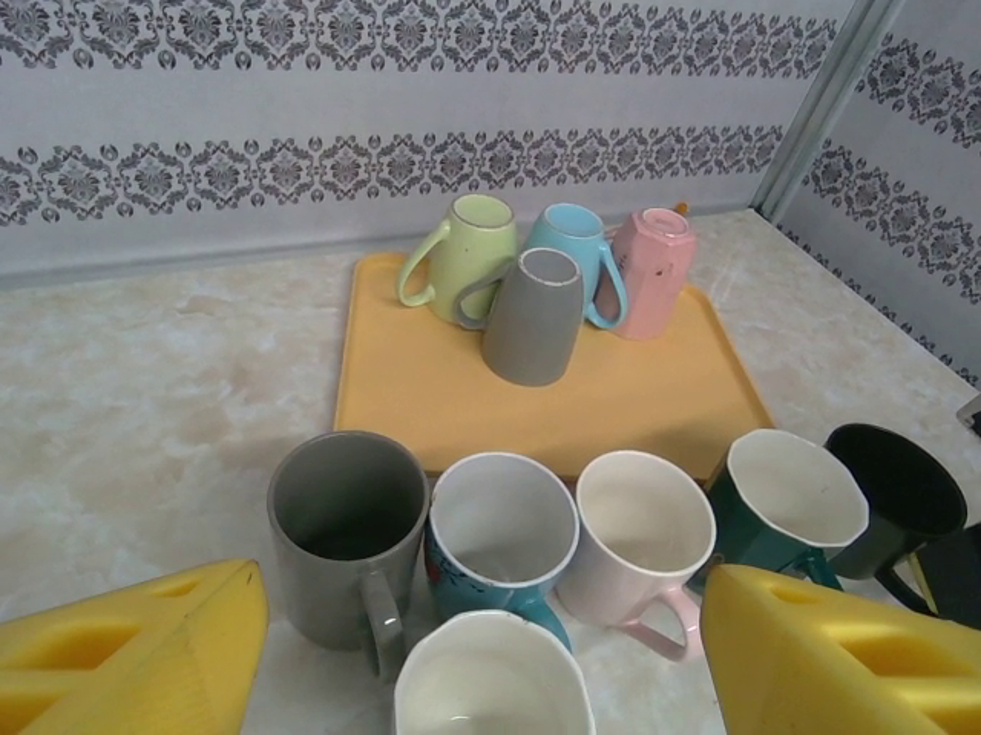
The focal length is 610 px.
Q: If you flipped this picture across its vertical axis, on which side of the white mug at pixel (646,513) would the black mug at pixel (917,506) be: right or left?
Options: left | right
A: left
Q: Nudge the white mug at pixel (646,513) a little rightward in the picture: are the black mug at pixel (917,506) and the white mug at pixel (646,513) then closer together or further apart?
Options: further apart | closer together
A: closer together
